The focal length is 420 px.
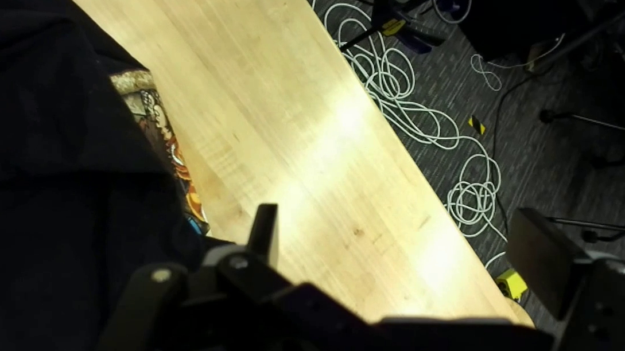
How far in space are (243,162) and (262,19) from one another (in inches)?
5.19

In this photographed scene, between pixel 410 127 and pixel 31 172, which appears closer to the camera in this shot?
pixel 31 172

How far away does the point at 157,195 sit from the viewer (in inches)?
10.61

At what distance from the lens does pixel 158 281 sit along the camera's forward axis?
0.102 meters

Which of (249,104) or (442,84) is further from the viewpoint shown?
(442,84)

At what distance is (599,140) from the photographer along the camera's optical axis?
253.3 cm

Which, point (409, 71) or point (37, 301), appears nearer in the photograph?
point (37, 301)

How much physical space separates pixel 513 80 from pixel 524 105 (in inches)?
5.75

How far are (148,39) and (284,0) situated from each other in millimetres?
132

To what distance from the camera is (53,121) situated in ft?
0.802

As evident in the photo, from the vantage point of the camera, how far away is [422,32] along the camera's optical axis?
0.726 meters

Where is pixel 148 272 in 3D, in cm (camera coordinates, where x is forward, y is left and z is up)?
(10.4, 4.0, -2.4)

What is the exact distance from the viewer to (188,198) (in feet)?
1.043

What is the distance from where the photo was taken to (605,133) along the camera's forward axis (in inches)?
101.32

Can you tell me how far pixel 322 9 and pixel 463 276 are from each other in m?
1.288

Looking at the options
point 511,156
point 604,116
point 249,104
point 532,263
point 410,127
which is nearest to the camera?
point 532,263

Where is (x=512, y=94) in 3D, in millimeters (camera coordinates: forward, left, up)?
(2179, -1040, 423)

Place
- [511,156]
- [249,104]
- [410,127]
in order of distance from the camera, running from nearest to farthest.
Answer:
[249,104]
[410,127]
[511,156]

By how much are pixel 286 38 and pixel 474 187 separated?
179.2cm

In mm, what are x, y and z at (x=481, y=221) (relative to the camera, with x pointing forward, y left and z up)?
(1989, -802, -220)

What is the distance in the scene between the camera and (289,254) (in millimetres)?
378

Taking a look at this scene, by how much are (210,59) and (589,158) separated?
8.962 feet

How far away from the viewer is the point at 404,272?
1.439ft
